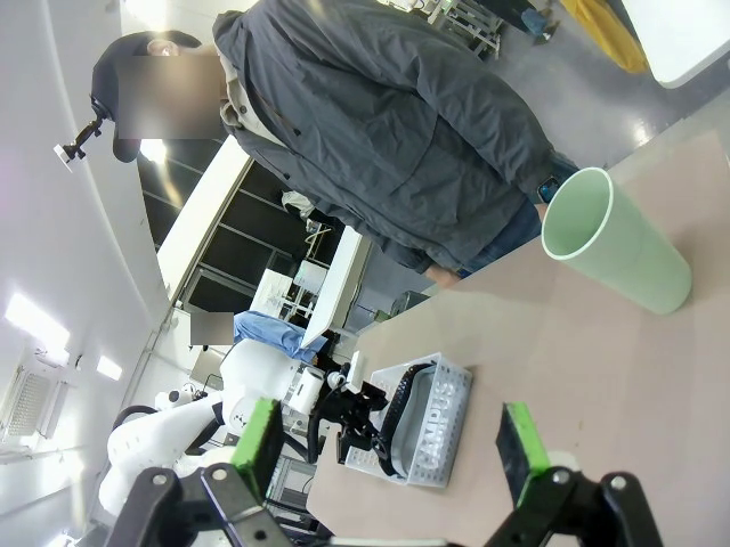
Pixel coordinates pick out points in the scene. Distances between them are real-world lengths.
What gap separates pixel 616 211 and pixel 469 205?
461mm

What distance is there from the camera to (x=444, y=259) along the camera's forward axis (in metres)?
0.88

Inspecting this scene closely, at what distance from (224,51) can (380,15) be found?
293 mm

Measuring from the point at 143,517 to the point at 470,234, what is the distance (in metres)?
0.77

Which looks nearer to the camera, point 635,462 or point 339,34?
point 635,462

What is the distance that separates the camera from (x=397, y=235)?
85.1 cm

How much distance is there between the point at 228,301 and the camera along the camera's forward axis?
545.3 cm

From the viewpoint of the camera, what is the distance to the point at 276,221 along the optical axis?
209.64 inches

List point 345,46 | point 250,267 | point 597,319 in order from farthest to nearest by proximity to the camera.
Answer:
point 250,267, point 345,46, point 597,319

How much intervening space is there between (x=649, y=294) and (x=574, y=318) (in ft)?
0.63

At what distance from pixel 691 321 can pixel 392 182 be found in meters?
0.53

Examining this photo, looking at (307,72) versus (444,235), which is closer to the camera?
(307,72)

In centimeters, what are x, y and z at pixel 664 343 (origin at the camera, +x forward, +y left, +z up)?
(33.9, -31.1, -5.8)

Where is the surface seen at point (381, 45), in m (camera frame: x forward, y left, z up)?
(0.557, -0.036, 0.366)

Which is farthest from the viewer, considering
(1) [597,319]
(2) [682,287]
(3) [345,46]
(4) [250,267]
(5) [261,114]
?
(4) [250,267]

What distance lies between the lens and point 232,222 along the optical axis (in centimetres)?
528.6

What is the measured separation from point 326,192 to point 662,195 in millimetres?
605

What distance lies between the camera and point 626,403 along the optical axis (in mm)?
364

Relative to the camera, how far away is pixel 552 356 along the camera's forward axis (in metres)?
0.53

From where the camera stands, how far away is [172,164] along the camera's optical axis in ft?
15.52

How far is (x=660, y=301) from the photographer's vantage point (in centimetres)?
33.1

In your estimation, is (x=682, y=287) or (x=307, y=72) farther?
(x=307, y=72)

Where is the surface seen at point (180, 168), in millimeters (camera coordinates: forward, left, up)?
(4770, 2222, 1493)
